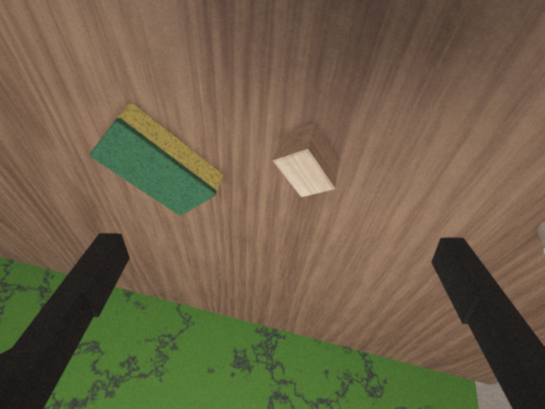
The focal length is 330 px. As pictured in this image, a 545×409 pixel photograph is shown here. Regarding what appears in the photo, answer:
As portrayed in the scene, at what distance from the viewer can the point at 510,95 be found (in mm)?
189

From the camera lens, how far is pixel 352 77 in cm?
20.3

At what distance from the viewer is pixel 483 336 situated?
8.9 centimetres

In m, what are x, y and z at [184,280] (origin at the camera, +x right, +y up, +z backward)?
(-0.140, -0.121, -0.528)

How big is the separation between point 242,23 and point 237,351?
594mm

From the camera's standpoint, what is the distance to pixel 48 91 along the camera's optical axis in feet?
0.89

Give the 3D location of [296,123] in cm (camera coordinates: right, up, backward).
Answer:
(1.7, 5.9, -23.9)

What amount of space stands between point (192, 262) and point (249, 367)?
285mm

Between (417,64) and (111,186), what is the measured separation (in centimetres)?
31.5

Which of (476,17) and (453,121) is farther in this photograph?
(453,121)

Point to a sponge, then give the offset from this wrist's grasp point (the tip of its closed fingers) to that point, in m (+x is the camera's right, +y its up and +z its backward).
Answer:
[156, 162], offset (-0.096, 0.049, -0.153)

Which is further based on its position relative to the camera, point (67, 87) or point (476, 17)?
point (67, 87)

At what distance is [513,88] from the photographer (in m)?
0.19

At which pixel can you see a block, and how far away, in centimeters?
(306,161), 22.4 centimeters

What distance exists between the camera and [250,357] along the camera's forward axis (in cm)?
63.5

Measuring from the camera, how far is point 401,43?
0.594 feet

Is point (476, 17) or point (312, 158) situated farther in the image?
point (312, 158)

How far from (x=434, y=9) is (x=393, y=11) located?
19 millimetres

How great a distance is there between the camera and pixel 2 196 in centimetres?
44.2
